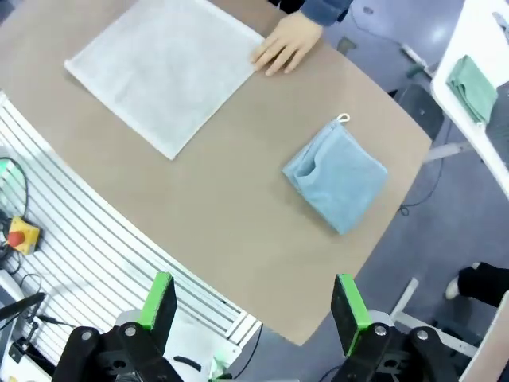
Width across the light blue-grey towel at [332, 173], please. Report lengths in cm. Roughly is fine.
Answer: The light blue-grey towel at [332, 173]: about 18 cm.
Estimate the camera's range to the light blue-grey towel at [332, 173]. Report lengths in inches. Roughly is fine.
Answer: Depth: 23 in.
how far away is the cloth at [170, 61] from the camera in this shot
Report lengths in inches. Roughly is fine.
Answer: About 22 in from the camera.
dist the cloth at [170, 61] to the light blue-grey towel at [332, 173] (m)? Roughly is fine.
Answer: ~0.42 m
